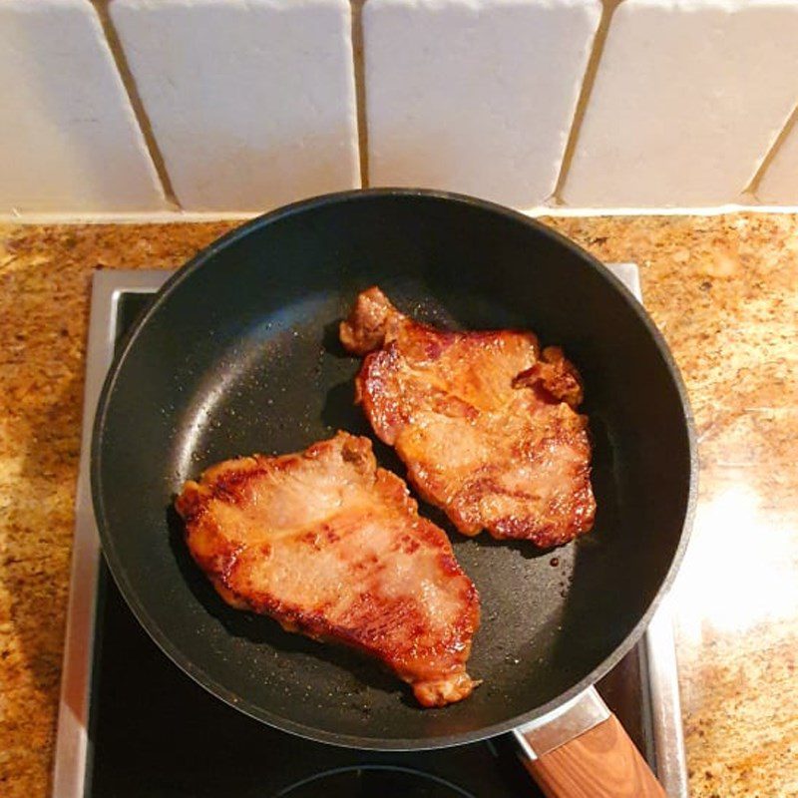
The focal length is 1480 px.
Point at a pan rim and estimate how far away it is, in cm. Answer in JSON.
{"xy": [335, 736], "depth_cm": 66.9}
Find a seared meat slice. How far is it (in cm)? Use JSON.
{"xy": [336, 558], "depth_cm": 74.6}
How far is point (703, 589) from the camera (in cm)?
77.2
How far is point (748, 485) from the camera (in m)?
0.792
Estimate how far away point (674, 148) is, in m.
0.789
